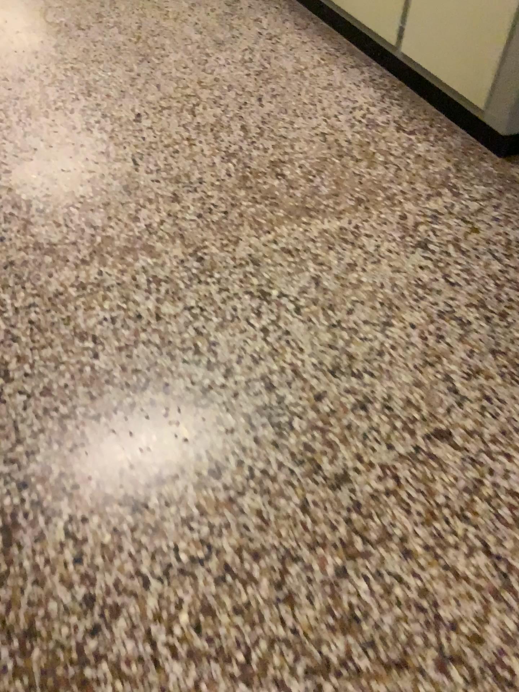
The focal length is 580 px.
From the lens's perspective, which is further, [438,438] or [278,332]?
[278,332]

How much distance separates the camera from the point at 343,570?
1180 mm

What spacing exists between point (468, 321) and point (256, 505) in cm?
85

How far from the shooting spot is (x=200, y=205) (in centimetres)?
203

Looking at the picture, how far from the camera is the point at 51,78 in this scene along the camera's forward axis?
2.68 m

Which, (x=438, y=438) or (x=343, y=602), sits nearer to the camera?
(x=343, y=602)

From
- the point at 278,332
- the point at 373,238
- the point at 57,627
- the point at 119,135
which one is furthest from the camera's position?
the point at 119,135

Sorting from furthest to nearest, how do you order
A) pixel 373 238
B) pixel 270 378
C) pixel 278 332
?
1. pixel 373 238
2. pixel 278 332
3. pixel 270 378

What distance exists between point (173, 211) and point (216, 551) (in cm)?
121

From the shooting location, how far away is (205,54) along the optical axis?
9.64 ft

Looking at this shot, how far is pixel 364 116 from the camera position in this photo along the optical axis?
2.55 m

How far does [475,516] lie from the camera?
1.27m

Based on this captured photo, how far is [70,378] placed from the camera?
4.83ft

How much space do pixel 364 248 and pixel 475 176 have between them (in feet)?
2.25

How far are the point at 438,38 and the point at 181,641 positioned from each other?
2.42m

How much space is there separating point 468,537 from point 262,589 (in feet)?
1.50

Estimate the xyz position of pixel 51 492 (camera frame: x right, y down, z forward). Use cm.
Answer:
(-45, 33, 126)

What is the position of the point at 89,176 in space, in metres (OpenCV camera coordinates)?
(-0.62, -0.60, 2.14)

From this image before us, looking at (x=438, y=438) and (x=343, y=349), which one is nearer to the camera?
(x=438, y=438)

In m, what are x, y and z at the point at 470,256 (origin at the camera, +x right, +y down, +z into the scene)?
(0.69, -0.27, 1.90)

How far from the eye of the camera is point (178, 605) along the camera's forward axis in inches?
43.9

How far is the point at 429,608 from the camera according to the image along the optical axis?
1139mm

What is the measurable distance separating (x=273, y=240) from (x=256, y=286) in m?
0.24
